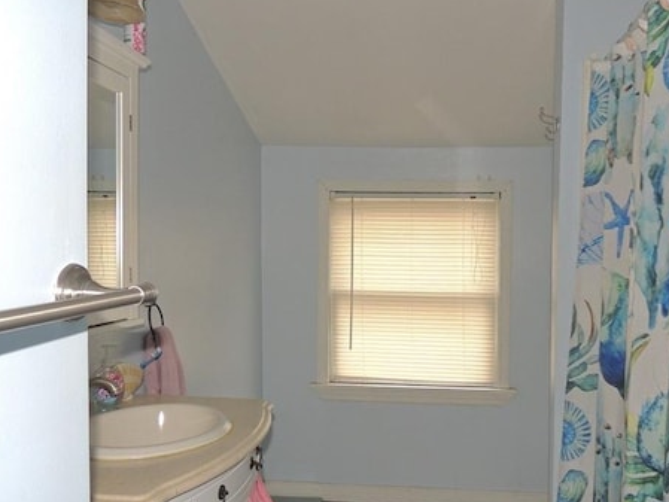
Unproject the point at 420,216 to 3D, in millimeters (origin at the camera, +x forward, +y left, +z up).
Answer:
(3514, -472, 186)

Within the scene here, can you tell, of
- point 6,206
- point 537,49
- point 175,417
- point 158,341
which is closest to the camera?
point 6,206

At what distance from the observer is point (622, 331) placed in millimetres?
1609

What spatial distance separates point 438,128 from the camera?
10.8 ft

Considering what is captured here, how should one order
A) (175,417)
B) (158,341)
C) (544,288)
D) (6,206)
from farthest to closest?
(544,288) → (158,341) → (175,417) → (6,206)

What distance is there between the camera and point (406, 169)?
3506 mm

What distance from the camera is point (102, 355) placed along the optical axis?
2108 mm

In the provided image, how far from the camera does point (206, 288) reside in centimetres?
288

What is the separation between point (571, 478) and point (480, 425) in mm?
1477

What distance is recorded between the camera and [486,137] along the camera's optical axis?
130 inches

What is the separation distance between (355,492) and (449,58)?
231cm

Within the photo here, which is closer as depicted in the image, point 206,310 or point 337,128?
point 206,310

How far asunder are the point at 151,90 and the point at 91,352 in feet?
3.11

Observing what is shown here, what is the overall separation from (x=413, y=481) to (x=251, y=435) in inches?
81.7

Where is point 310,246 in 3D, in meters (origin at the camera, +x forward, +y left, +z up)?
(3.61, 0.13, 0.02)

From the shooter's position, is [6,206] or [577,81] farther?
[577,81]

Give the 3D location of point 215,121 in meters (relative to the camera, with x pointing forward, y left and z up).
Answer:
(2.99, 0.53, 0.58)

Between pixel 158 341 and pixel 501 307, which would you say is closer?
pixel 158 341

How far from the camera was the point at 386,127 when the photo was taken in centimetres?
332

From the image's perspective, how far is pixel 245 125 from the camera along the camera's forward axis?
133 inches

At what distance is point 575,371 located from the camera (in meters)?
1.95

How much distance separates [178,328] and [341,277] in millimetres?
1206

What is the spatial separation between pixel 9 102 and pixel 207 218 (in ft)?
7.56
